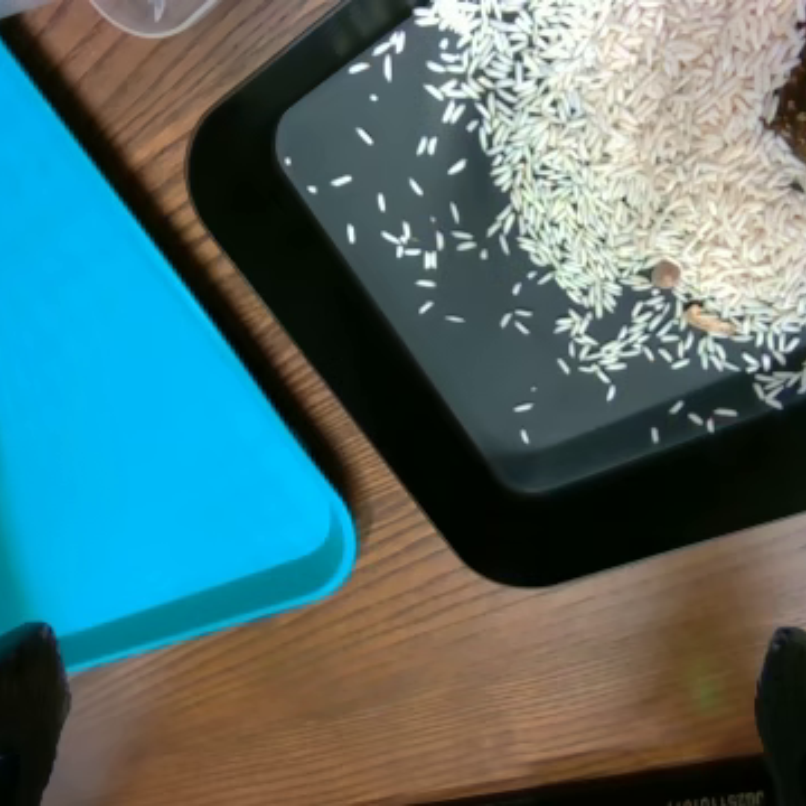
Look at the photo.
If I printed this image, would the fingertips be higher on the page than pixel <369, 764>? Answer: yes
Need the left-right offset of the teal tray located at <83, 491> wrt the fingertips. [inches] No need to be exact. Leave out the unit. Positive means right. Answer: -6
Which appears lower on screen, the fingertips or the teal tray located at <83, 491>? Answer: the fingertips
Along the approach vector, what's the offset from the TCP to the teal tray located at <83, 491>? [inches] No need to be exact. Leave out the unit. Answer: 9
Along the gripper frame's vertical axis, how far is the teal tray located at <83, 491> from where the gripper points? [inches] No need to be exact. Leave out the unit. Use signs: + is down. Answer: 4
